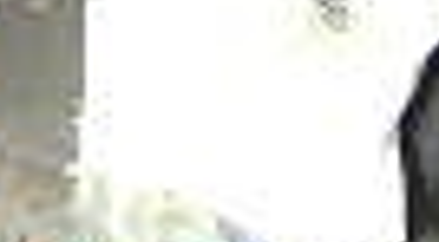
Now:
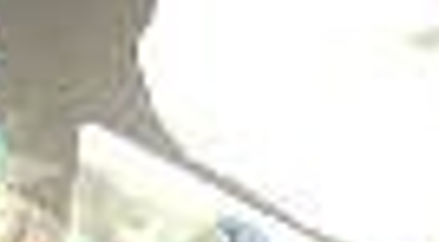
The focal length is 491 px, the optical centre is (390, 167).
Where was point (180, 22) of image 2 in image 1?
[107, 77]
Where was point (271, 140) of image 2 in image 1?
[195, 164]
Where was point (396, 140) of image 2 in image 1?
[294, 144]
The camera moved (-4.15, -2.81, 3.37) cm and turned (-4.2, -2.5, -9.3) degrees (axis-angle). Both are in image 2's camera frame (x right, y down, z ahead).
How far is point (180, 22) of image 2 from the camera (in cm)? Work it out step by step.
Match in image 1: (107, 77)
Lens distortion: too large to triangulate
Estimated depth: about 28.5 cm
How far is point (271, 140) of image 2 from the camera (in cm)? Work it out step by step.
Match in image 1: (195, 164)
Lens distortion: too large to triangulate
Estimated depth: about 27.7 cm
